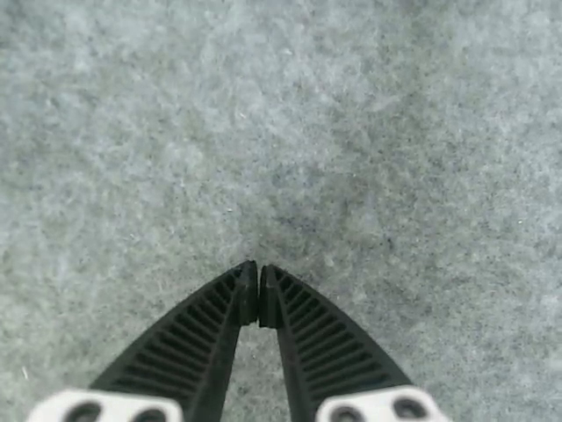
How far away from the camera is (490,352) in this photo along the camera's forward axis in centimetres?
15.5

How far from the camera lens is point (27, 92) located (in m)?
0.127

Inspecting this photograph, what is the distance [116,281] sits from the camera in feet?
0.438

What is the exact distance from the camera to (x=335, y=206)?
0.143m

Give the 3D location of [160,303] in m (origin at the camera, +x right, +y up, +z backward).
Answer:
(-0.044, -0.032, -0.136)

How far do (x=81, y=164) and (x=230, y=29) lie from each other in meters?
0.067

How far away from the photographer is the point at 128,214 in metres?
0.133

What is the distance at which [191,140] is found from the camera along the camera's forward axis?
0.442 ft

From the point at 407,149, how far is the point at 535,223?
0.198 ft

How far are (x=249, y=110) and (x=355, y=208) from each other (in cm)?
5.1

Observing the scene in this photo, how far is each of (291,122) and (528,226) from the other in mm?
101

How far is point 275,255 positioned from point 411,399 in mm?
75

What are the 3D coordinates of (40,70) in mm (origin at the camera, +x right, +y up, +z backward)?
(-80, 45, -127)

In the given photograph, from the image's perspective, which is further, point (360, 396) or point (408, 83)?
point (408, 83)

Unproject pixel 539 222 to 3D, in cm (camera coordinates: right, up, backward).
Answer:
(9.8, -0.4, -15.6)

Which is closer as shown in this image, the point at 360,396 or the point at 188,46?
the point at 360,396

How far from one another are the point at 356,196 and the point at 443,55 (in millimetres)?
61

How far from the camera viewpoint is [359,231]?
145 millimetres

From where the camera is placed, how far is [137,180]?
0.436 feet

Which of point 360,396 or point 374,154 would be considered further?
point 374,154

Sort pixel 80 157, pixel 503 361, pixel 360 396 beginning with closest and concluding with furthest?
pixel 360 396
pixel 80 157
pixel 503 361

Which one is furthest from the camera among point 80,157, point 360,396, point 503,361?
point 503,361

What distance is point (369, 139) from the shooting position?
0.471ft
